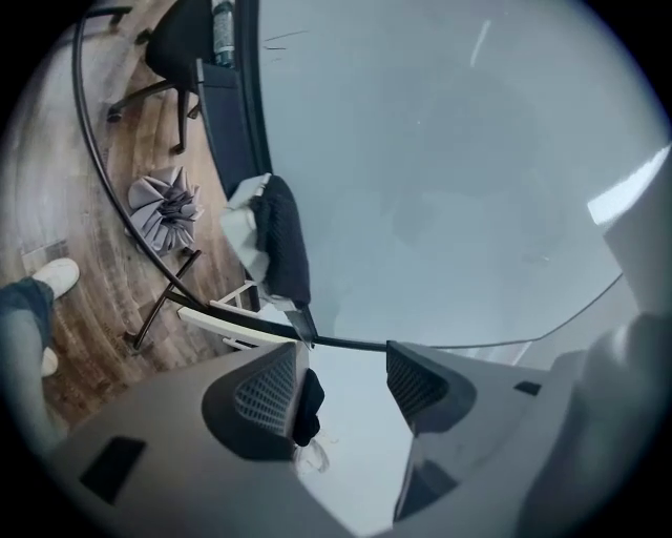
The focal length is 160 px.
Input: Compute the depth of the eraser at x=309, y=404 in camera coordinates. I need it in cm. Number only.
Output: 57.1
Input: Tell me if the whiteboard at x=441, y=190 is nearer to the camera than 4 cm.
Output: Nope.
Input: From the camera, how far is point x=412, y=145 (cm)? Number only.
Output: 8.9
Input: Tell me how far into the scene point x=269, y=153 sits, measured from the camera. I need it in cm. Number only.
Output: 10.5
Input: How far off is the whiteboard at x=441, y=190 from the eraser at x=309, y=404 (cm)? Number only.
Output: 84.1
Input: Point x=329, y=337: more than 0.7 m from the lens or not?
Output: Nope.
